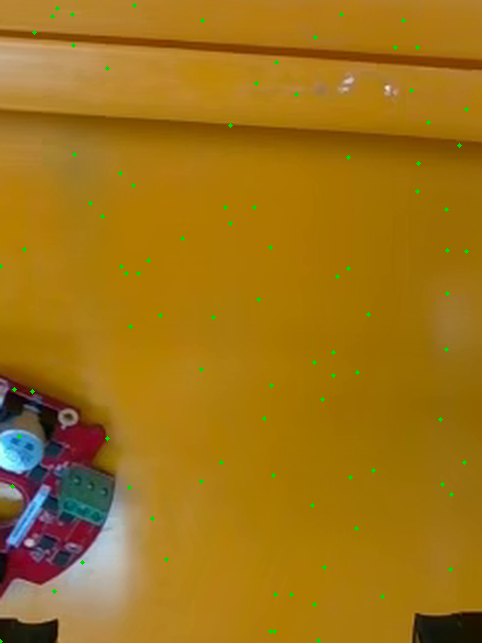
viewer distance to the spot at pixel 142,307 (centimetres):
25.0
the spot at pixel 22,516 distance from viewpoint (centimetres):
27.1
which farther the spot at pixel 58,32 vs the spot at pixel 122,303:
spot at pixel 122,303
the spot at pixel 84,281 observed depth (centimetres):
24.6
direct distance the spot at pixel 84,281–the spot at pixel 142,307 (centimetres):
2.0
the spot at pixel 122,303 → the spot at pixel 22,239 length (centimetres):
3.6
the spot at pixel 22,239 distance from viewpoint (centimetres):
24.1
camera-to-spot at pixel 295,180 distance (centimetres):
23.5
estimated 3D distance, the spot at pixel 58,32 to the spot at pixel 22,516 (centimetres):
17.3
